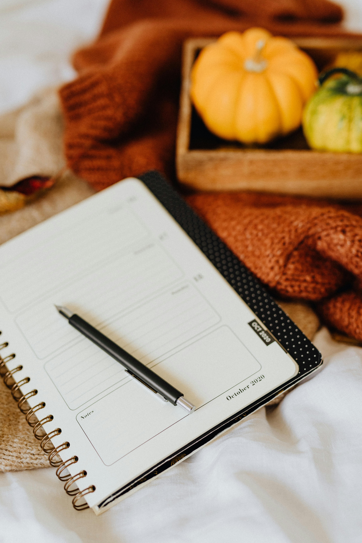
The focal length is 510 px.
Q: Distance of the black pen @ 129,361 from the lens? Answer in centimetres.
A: 33.5 centimetres.
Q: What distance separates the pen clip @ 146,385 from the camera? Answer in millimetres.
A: 331 millimetres.
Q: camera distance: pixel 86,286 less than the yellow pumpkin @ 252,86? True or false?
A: True.
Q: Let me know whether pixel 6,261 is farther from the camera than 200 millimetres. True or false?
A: True.
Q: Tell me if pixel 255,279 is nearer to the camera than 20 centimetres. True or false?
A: False.
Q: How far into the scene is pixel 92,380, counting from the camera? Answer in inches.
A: 13.4 inches.
